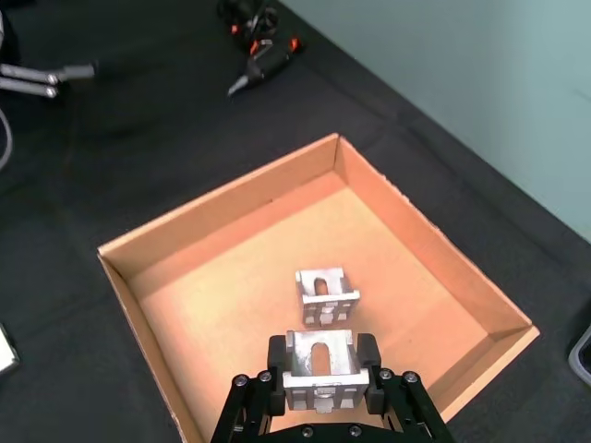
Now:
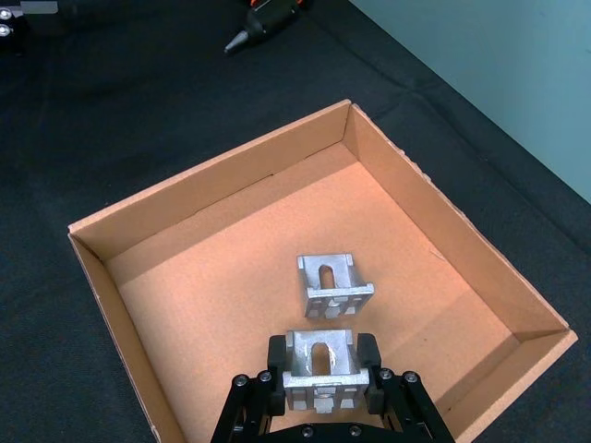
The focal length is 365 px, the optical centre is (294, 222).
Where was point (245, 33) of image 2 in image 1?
[245, 78]
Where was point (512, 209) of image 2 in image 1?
[485, 223]
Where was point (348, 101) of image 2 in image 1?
[336, 135]
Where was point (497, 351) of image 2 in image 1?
[474, 349]
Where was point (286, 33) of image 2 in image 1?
[281, 75]
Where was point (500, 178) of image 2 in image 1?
[475, 197]
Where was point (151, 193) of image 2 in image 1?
[168, 219]
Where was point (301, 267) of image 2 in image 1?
[298, 280]
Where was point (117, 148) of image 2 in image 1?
[135, 181]
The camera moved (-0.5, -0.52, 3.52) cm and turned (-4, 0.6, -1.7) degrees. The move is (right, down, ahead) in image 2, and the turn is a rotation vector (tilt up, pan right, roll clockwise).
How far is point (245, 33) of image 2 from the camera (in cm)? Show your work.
Match in image 1: (245, 78)
Lens distortion: small
With the camera's turn undone = (245, 78) rotated by (4, -0.6, 1.7) degrees = (244, 46)
Parallax in y = 46 − 33 = 13 px
Pixels from centre = 46 − 222 = -176 px
Depth = (focal length × move down − pixels from centre × move ahead) / parallax = (365 × (-0.52) − (-176) × 3.52) / 13 = (-189.8 − (-619.52)) / 13 = 429.72 / 13 = 33.1 cm
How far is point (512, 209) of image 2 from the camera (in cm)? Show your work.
Match in image 1: (485, 223)
Lens distortion: small
With the camera's turn undone = (485, 223) rotated by (4, -0.6, 1.7) degrees = (481, 203)
Parallax in x = 481 − 512 = -31 px
Pixels from centre = 481 − 294 = 187 px
Depth = (focal length × move right − pixels from centre × move ahead) / parallax = (365 × (-0.5) − 187 × 3.52) / (-31) = (-182.5 − 658.24) / (-31) = -840.74 / (-31) = 27.1 cm
